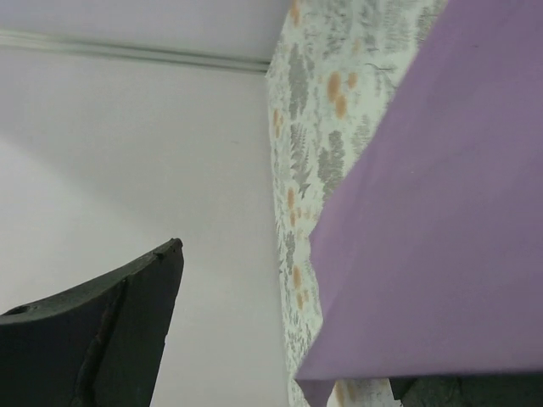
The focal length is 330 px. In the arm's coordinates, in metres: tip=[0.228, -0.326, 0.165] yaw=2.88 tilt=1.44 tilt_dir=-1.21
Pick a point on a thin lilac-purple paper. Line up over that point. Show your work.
Thin lilac-purple paper: at (464, 148)
Going straight down, the gripper lands at: (525, 243)
Offset right in the picture ≈ -0.038 m
Offset up in the picture ≈ 0.062 m
Picture right, in the arm's axes = (cos(yaw), sin(yaw)) = (cos(2.88), sin(2.88)) = (-0.966, 0.259)
Picture up, in the arm's axes = (-sin(yaw), cos(yaw)) = (-0.259, -0.966)
Move = offset right * picture right + offset up * picture up = -0.038 * (-0.966, 0.259) + 0.062 * (-0.259, -0.966) = (0.021, -0.070) m
New position = tip + move = (0.228, -0.326) + (0.021, -0.070) = (0.249, -0.396) m
Length of the move = sqrt(0.021^2 + (-0.070)^2) = 0.073 m
Lined up already (within 0.02 m)? 0.073 >= 0.02, so no
